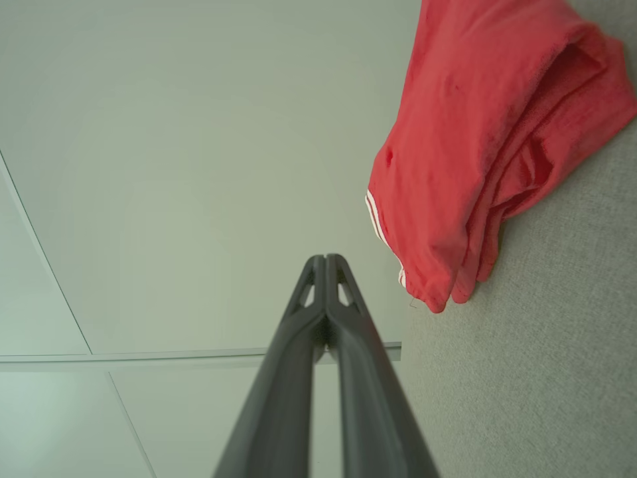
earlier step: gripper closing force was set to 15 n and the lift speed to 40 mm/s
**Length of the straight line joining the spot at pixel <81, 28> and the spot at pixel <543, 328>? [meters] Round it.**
0.82 m

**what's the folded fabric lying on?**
a grey, rough-looking surface

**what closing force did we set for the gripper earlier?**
15 n

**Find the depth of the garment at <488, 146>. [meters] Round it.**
0.15 m

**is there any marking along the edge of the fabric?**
yeah, there are thin white stripes along part of its edge.

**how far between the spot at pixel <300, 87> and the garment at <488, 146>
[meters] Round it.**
0.56 m

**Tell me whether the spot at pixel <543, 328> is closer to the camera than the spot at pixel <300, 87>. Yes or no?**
yes

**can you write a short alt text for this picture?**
a gripper points toward a crumpled red cloth on a grey surface, with pale panels off to the side.

